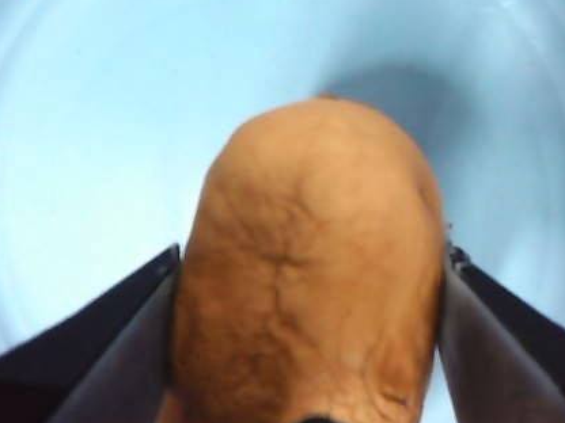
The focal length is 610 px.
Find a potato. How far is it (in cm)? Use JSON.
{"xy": [307, 300], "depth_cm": 9.9}
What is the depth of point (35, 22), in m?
0.165
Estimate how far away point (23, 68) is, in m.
0.167
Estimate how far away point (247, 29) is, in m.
0.158
